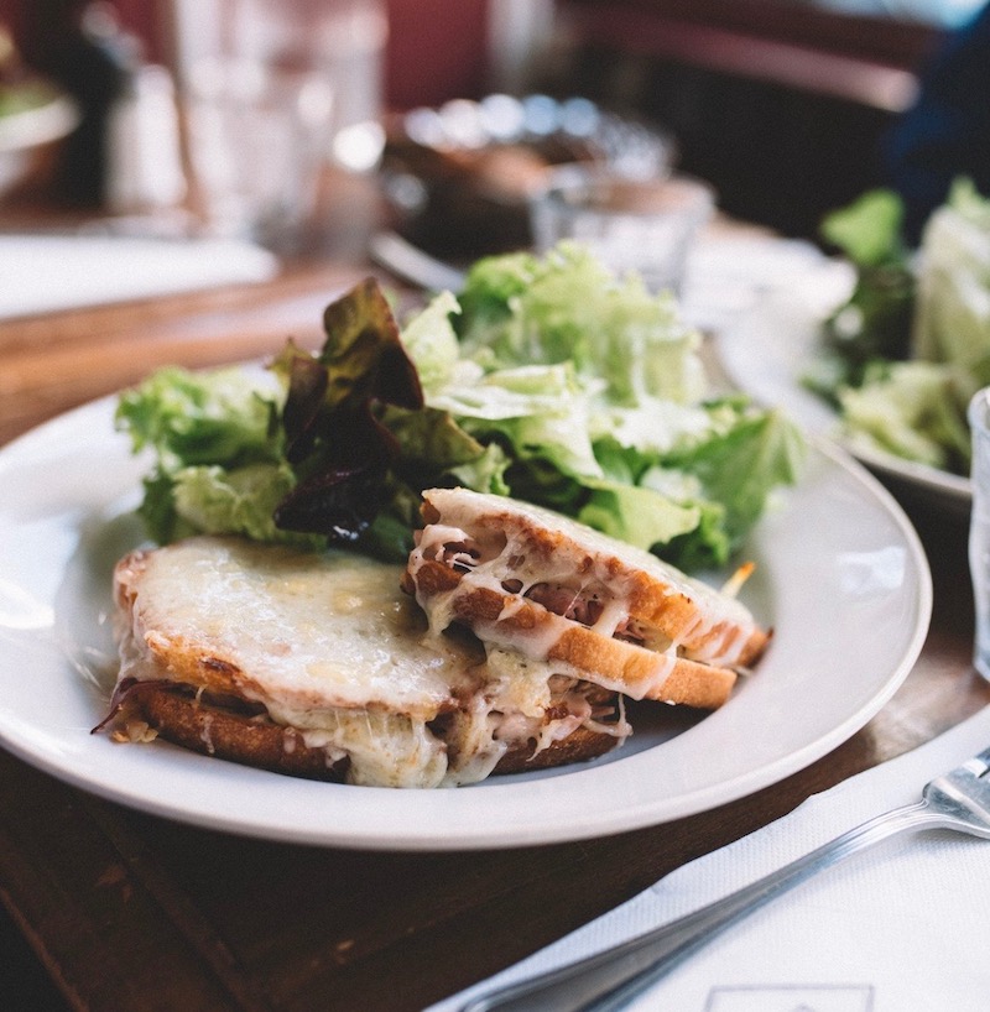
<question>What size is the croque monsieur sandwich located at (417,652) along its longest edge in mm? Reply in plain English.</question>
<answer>I'd say 178 millimetres.</answer>
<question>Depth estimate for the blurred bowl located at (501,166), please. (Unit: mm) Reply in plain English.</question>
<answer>916 millimetres or so.</answer>
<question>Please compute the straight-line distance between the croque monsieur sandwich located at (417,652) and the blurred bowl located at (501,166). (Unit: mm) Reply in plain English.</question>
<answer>Around 520 millimetres, point to point.</answer>
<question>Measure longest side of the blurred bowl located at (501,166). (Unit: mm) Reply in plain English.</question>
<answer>around 164 millimetres</answer>
